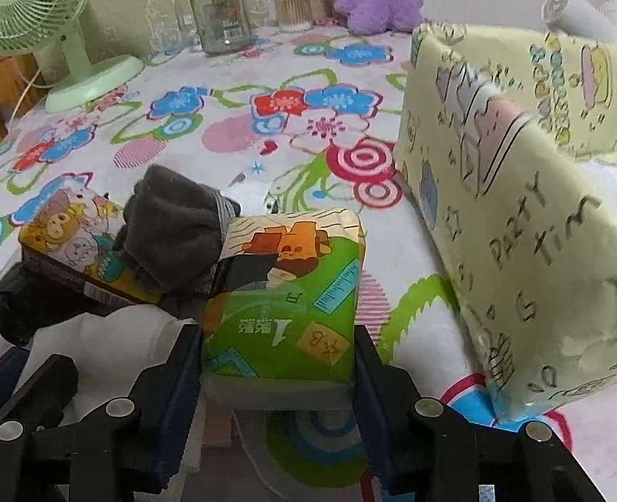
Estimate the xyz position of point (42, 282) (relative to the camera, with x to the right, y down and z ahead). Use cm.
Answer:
(-12.8, 1.6, 15.1)

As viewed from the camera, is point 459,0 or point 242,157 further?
point 459,0

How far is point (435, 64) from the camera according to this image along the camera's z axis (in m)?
0.137

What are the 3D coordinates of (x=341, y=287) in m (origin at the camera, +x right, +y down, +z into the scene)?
(0.010, 0.011, 0.119)

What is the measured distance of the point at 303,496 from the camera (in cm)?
11.8

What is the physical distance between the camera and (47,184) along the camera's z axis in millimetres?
295

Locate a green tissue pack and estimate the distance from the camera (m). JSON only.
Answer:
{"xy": [283, 299], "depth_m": 0.118}

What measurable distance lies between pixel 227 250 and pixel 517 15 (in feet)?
2.705

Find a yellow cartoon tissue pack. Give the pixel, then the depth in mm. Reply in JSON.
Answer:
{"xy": [73, 242], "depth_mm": 153}

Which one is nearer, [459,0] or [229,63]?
[229,63]

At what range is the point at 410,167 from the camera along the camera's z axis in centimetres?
20.3

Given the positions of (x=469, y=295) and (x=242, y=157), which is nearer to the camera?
(x=469, y=295)

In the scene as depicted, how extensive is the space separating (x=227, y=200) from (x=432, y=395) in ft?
0.412

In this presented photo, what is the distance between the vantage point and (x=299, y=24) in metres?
0.522

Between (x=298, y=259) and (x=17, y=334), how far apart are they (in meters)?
0.147

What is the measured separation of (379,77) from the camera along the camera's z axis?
0.357 metres

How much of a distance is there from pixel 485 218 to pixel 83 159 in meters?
0.350

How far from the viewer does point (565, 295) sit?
0.254 ft

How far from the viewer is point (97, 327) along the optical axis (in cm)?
12.9
